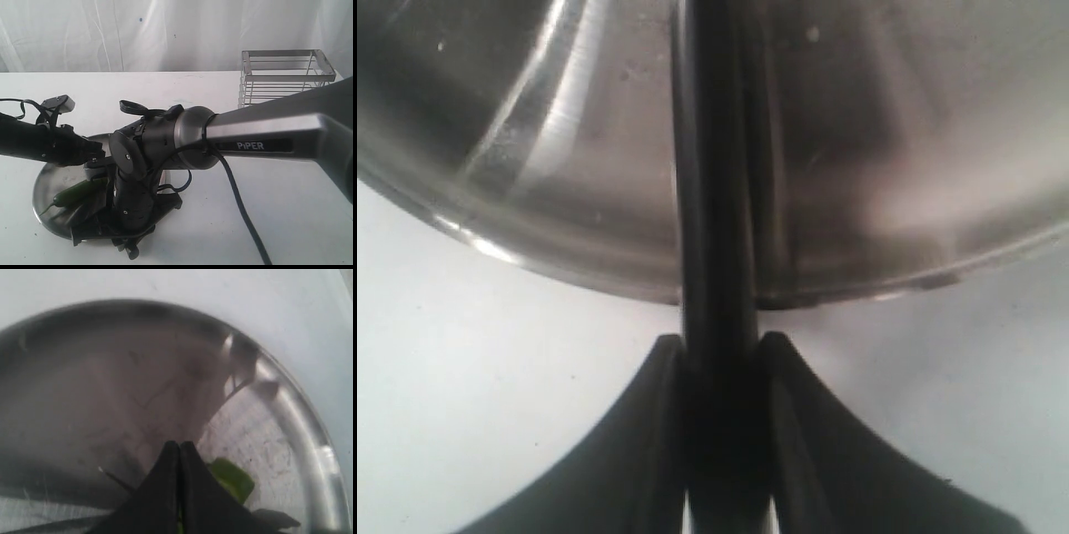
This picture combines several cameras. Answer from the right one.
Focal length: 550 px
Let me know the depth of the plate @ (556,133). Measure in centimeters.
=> It's roughly 12.3 cm from the lens.
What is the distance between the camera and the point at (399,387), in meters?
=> Roughly 0.160 m from the viewpoint.
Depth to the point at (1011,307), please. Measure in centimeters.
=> It's about 12.1 cm away.
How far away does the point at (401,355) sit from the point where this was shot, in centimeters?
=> 15.6 cm, roughly.
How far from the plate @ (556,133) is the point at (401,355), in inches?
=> ~3.3 in
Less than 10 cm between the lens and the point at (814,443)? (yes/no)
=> yes
